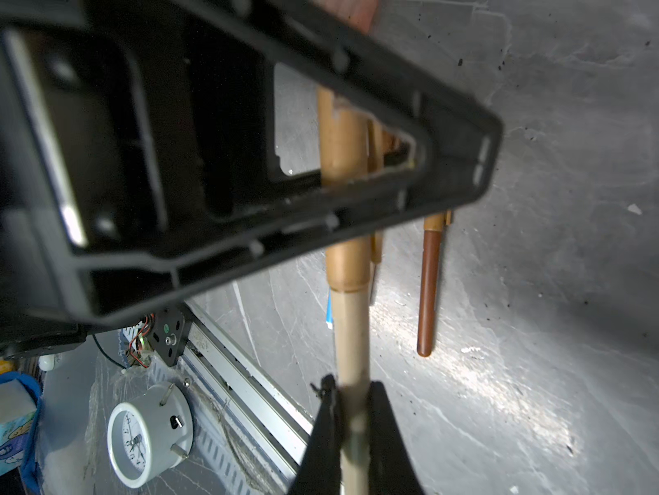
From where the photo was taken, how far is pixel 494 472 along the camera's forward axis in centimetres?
16.9

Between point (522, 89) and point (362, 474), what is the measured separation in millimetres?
200

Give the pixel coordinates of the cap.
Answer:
[346,265]

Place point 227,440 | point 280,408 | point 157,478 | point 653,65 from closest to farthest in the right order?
point 653,65 → point 280,408 → point 227,440 → point 157,478

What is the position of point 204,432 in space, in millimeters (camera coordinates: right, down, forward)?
(-138, 192, 324)

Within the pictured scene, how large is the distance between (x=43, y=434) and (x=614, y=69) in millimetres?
990

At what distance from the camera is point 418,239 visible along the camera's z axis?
0.637 feet

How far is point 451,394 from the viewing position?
0.599ft

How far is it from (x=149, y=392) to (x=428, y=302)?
0.333 m

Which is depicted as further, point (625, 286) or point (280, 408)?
point (280, 408)

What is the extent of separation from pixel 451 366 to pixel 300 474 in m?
0.150

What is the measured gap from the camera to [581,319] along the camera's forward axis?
0.476 ft

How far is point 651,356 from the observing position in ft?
0.427

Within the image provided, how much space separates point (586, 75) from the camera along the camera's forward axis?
14.2 cm

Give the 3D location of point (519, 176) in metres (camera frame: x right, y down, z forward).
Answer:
(0.116, -0.040, 0.161)

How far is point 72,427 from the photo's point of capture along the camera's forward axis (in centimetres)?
53.6

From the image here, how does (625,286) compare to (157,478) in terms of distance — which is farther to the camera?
(157,478)

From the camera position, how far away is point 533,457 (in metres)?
0.158
